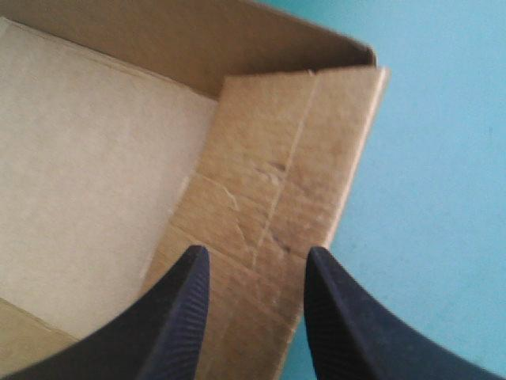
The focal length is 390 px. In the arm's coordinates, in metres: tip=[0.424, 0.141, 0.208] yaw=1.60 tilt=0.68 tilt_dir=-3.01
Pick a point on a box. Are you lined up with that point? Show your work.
Box: at (168, 126)
Where the gripper would land if lowered straight down: (268, 287)
Error right in the picture ≈ -0.071 m
Error up in the picture ≈ 0.106 m
Picture right, in the arm's axes = (cos(yaw), sin(yaw)) = (cos(1.60), sin(1.60)) = (-0.029, 1.000)
Picture up, in the arm's axes = (-sin(yaw), cos(yaw)) = (-1.000, -0.029)
Move = error right × picture right + error up × picture up = -0.071 × (-0.029, 1.000) + 0.106 × (-1.000, -0.029) = (-0.104, -0.074) m
Target = tip + move = (0.424, 0.141) + (-0.104, -0.074) = (0.320, 0.067) m
Length of the move = √((-0.104)² + (-0.074)²) = 0.128 m
Lined up (within 0.02 m)? 0.128 ≥ 0.02, so no
